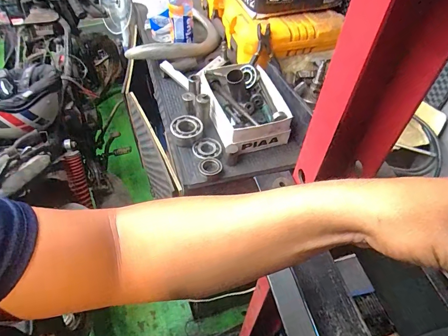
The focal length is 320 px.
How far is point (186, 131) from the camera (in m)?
0.686
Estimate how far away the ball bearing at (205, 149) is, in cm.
67.7
